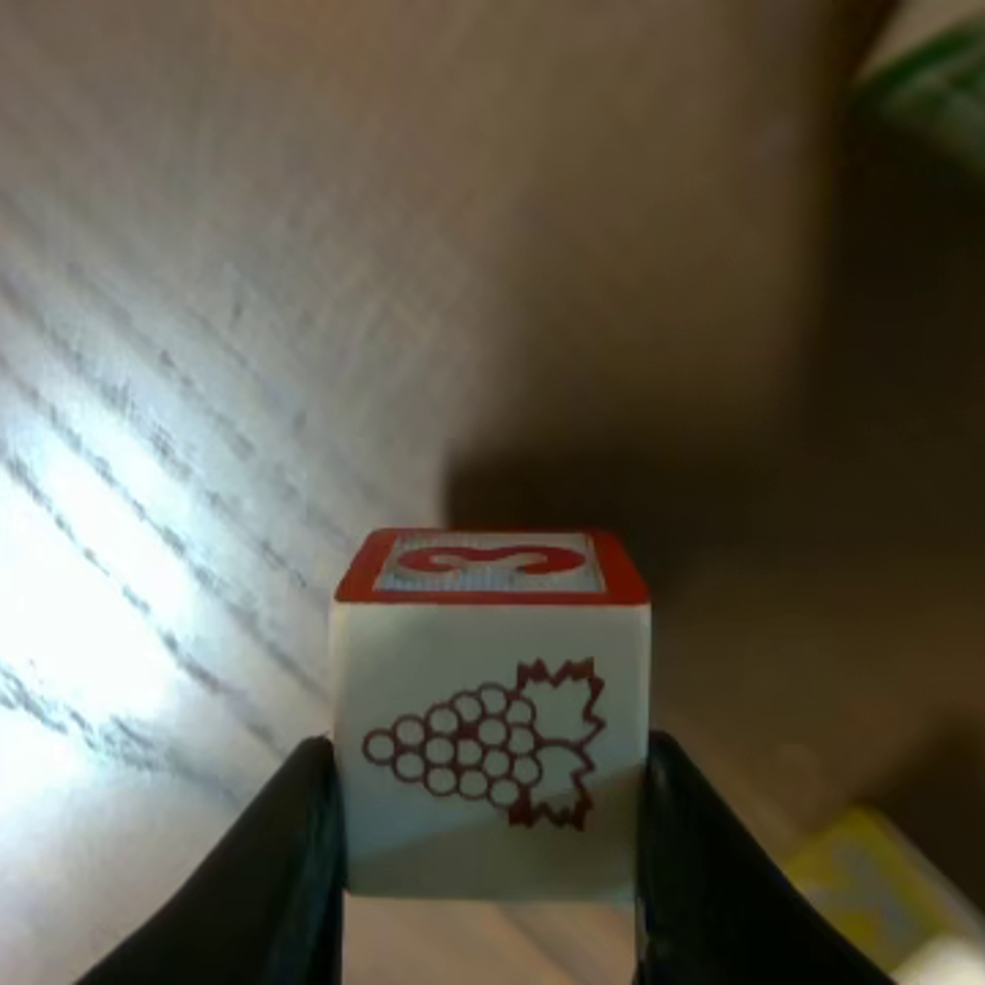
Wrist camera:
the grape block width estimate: 3.0 centimetres
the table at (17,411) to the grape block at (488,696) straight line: 7.0 centimetres
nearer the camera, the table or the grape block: The grape block
